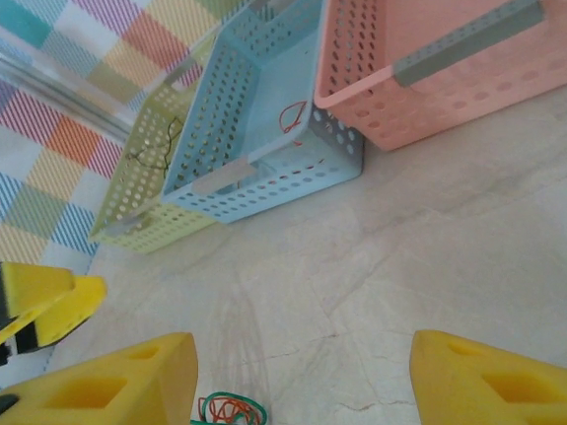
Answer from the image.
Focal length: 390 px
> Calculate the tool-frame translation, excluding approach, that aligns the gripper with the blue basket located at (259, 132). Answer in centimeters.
5.0 cm to the left; 6.3 cm down
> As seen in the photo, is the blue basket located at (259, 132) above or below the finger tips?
Above
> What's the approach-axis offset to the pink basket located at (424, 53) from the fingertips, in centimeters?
Around 17.2 cm
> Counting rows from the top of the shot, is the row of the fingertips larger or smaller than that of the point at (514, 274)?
Larger
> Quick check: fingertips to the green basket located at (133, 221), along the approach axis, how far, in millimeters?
Around 332 mm
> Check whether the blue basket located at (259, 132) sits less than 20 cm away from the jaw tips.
No
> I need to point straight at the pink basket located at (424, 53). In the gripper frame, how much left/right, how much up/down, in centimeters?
7.2 cm to the right; 5.3 cm up
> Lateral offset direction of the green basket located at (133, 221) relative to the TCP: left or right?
Left
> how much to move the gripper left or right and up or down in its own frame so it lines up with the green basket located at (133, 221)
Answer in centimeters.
19.5 cm to the left; 14.6 cm down
